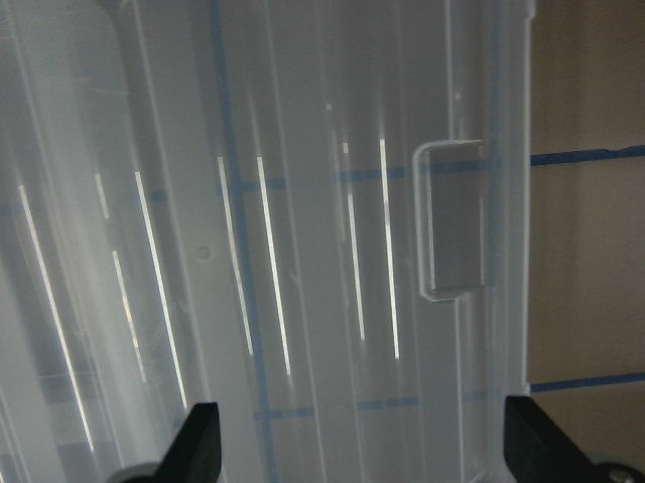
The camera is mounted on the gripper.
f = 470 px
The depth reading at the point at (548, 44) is 40.1 cm.
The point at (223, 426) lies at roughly 45.1 cm from the camera.
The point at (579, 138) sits 42.3 cm from the camera.
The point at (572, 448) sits 11.4 cm from the camera.
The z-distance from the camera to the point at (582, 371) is 48.6 cm.
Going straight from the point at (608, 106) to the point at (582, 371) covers 26.7 cm.
